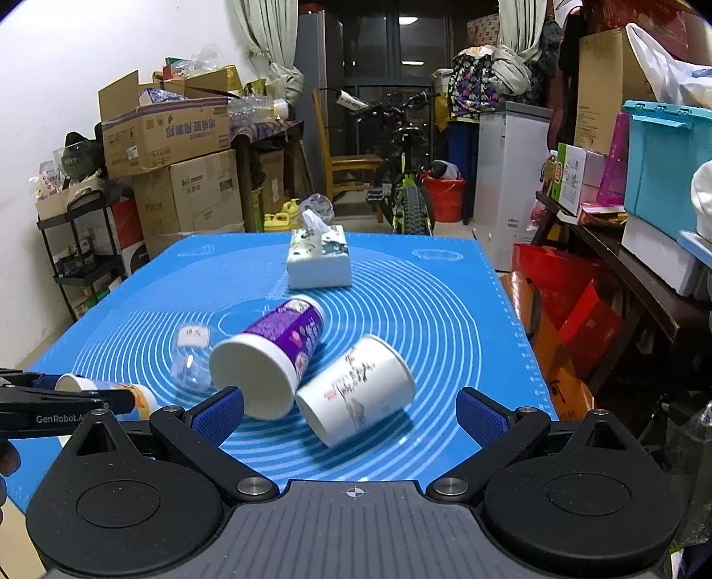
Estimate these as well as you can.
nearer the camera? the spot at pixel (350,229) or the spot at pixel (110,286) The spot at pixel (110,286)
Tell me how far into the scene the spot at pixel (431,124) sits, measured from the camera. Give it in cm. About 223.1 centimeters
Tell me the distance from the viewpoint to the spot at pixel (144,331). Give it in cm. About 39.4 centimeters
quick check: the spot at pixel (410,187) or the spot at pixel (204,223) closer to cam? The spot at pixel (410,187)
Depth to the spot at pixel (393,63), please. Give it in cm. About 243.8 centimeters
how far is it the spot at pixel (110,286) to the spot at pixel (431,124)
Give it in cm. About 237.7 centimeters
